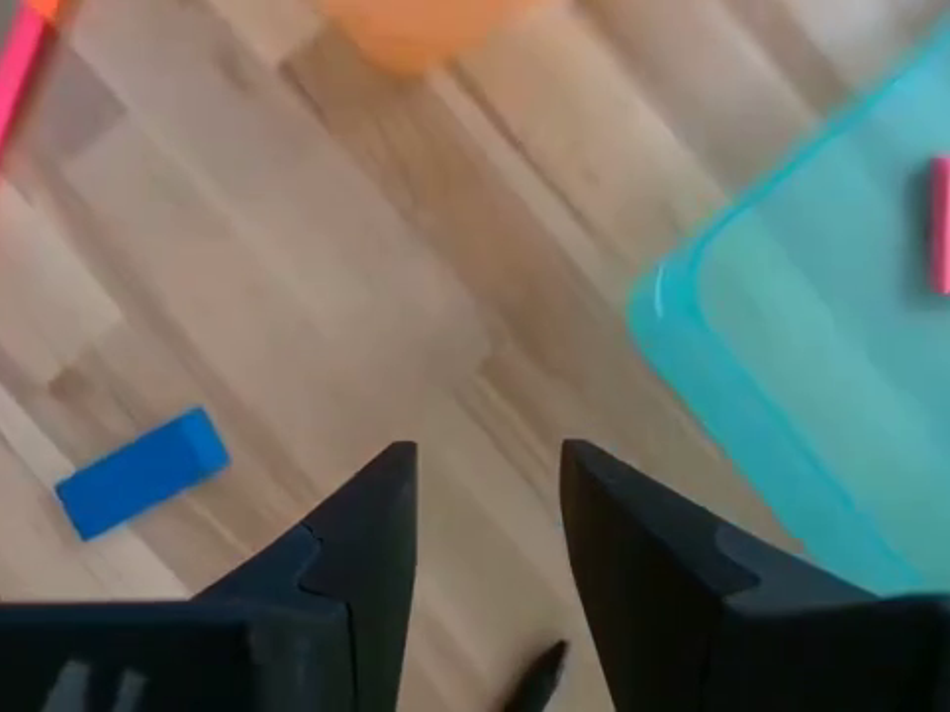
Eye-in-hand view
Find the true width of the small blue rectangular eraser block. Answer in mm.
approximately 21 mm
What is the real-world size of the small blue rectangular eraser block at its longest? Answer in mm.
approximately 52 mm
